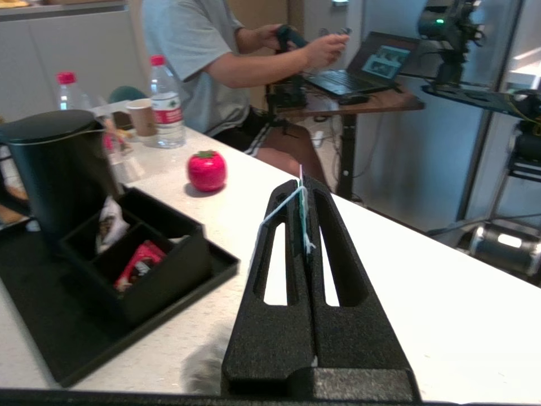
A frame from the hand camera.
Q1. Estimate the distance between the camera and the kettle located at (54, 168). [m] Tell me briefly.
A1. Depth: 0.48 meters.

Q2. What is the distance between point (34, 298) and the kettle located at (54, 168), measured point to point? [m] Tell me briefly.
A2. Best guess: 0.17 meters.

Q3. Depth reading at point (517, 338)? [m] Tell me briefly.
A3. It's 0.38 meters away.

Q4. Is point (483, 133) in excess of 1 meter from the lens?
A4. yes

